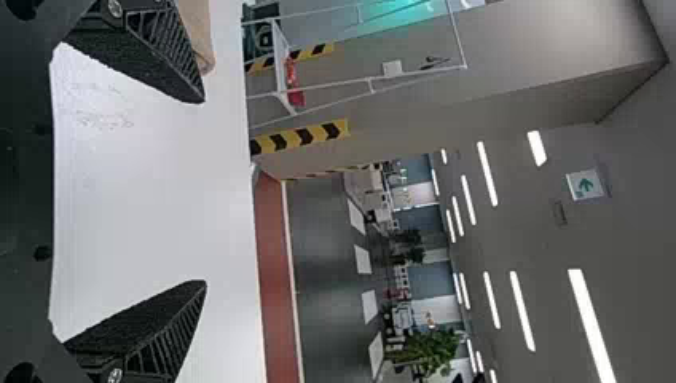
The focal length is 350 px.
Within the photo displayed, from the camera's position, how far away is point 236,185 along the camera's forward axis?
23.19 inches

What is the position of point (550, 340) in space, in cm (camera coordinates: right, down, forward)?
(286.0, 207.5, 472.4)

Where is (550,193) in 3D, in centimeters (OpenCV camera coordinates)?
(235.6, 4.4, 390.3)

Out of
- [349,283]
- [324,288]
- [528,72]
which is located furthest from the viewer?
[349,283]

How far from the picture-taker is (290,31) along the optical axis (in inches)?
101.31

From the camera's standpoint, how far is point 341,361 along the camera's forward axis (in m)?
4.35

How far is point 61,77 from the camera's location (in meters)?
0.31

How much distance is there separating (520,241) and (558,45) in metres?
3.89

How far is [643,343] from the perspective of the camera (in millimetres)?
2691

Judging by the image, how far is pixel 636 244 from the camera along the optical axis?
8.326ft

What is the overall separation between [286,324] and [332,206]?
9.538 ft

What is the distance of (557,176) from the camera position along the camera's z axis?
363.7 centimetres

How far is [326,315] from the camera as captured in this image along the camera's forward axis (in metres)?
4.07

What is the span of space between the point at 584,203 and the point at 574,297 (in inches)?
48.86

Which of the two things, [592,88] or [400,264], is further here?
[400,264]

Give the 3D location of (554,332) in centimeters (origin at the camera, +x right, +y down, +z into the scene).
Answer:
(281.7, 190.7, 458.4)

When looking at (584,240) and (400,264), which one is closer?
(584,240)

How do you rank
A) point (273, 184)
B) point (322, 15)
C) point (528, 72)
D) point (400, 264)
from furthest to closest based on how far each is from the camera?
point (400, 264) > point (273, 184) > point (322, 15) > point (528, 72)

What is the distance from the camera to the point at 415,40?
236.0cm

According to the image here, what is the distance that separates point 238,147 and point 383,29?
7.037 feet

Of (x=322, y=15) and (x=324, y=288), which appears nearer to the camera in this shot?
(x=322, y=15)

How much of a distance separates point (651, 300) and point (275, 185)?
3050mm

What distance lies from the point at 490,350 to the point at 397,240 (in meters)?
4.97
